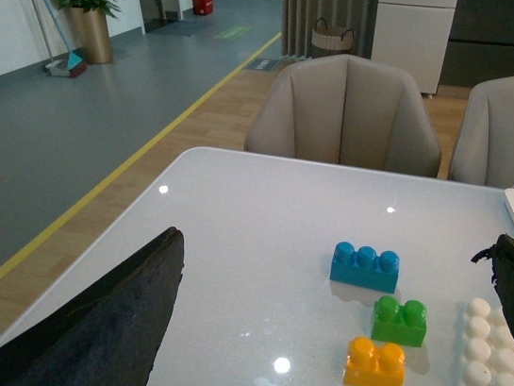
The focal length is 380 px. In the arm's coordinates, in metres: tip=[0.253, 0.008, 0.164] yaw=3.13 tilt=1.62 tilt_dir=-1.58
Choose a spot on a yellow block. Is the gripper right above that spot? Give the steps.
Yellow block: at (375, 362)
Where the gripper would land: below the image
Gap right in the image ≈ 0.079 m
Gap up in the image ≈ 0.174 m
Image right, in the arm's axes = (cos(yaw), sin(yaw)) = (cos(3.13), sin(3.13)) = (-1.000, 0.012)
Image up, in the arm's axes = (-sin(yaw), cos(yaw)) = (-0.012, -1.000)
Move = gap right × image right + gap up × image up = 0.079 × (-1.000, 0.012) + 0.174 × (-0.012, -1.000) = (-0.081, -0.173) m
Target = tip + move = (0.253, 0.008) + (-0.081, -0.173) = (0.172, -0.165) m
Length of the move = √((-0.081)² + (-0.173)²) = 0.191 m
Lined up (within 0.02 m)? 0.191 ≥ 0.02, so no
